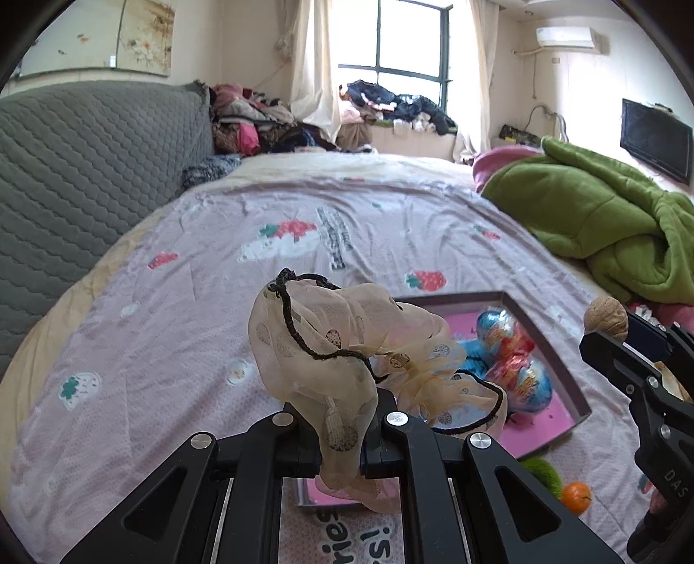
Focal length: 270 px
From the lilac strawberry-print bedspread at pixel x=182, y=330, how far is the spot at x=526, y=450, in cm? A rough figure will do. Roughly 42 cm.
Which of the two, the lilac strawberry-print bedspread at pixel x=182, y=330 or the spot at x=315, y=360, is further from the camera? The lilac strawberry-print bedspread at pixel x=182, y=330.
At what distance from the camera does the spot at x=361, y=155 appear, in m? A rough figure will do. Roughly 1.38 m.
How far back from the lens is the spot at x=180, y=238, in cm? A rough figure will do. Roughly 50 cm.
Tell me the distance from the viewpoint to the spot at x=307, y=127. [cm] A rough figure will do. Roughly 185 cm.
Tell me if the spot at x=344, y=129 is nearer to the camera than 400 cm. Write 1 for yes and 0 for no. 1
